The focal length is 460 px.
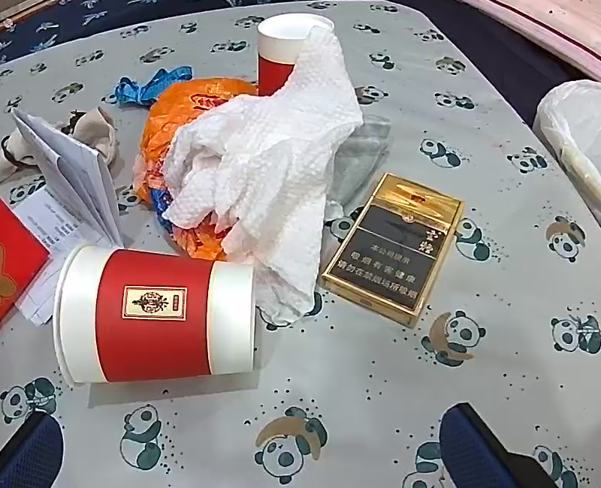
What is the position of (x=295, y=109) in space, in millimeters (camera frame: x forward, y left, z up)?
(260, 2, 77)

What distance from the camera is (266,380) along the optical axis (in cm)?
21.9

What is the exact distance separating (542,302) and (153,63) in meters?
0.411

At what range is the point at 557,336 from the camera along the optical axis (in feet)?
0.754

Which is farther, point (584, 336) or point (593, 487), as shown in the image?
point (584, 336)

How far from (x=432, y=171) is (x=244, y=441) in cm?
21.7

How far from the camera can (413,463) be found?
0.626ft

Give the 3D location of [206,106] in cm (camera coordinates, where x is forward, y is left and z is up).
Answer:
(32.6, 6.7, 10.2)

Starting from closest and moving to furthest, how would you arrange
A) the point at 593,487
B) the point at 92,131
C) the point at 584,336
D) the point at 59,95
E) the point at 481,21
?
the point at 593,487
the point at 584,336
the point at 92,131
the point at 59,95
the point at 481,21

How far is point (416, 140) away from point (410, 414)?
206 mm

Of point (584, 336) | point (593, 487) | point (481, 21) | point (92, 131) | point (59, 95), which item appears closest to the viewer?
point (593, 487)

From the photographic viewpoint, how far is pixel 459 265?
0.263 metres

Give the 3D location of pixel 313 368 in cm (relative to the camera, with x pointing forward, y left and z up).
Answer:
(22.3, -0.7, -6.1)

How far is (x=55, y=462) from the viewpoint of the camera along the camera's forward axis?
9.2 cm

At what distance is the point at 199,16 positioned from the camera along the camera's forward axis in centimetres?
51.2

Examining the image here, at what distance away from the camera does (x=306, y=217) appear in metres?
0.246

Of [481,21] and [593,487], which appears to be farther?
[481,21]

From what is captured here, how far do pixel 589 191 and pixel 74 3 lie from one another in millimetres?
842

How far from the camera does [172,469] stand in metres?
0.188

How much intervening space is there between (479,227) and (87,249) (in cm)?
22.9

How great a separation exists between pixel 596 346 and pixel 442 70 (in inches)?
11.58

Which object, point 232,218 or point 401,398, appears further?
point 232,218

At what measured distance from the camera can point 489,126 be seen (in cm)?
35.2
